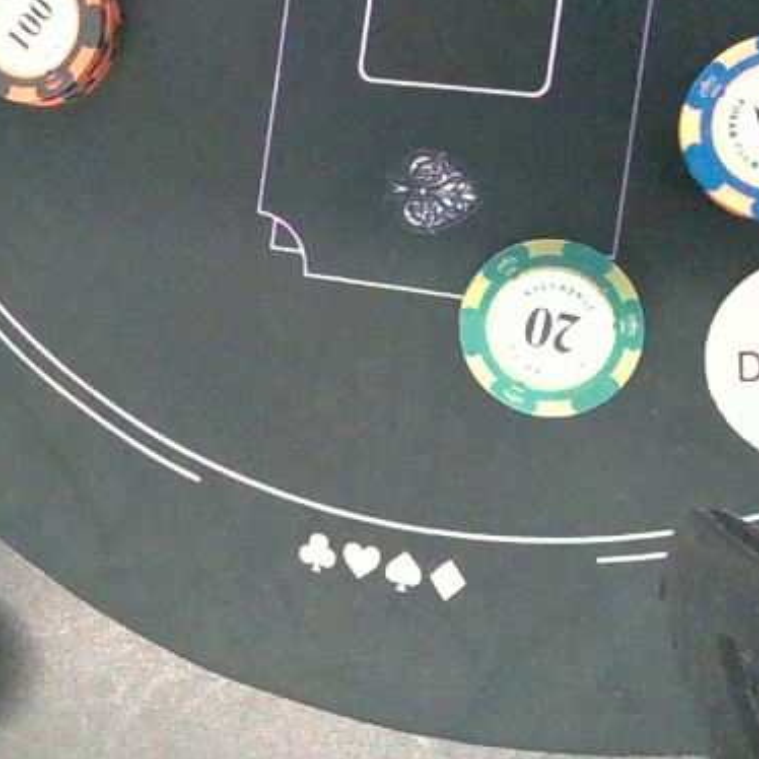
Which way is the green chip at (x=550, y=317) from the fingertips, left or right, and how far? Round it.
5 centimeters right.

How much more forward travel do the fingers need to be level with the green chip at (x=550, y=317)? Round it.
Approx. 9 centimeters.

